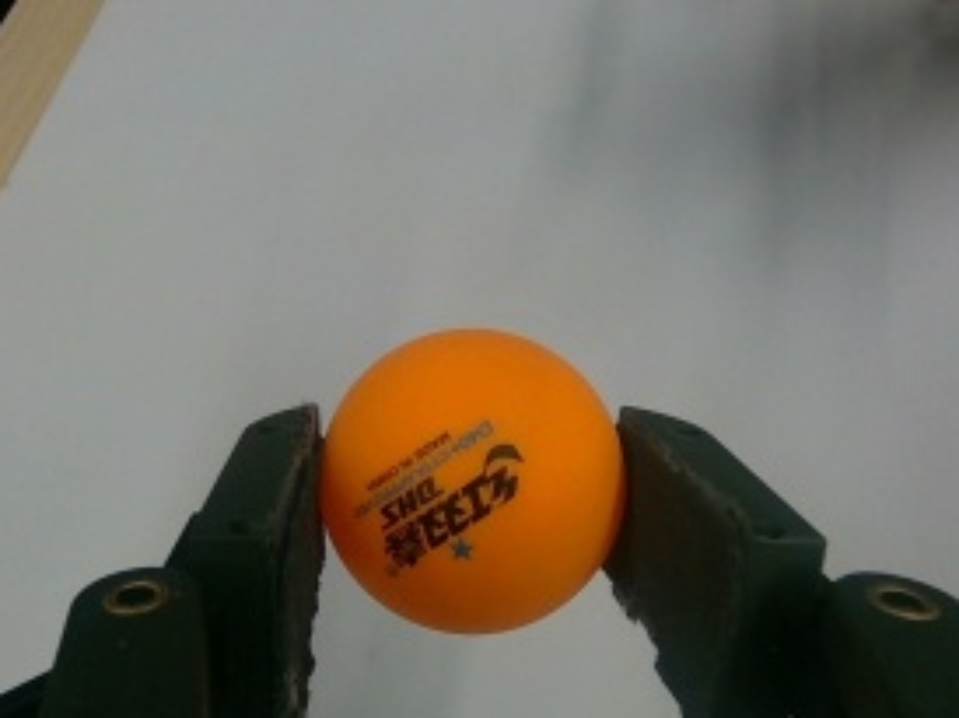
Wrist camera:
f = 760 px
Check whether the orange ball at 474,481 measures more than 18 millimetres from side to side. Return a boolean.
true
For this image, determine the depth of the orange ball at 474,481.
In camera coordinates, the orange ball at 474,481 has a depth of 3.0 inches.
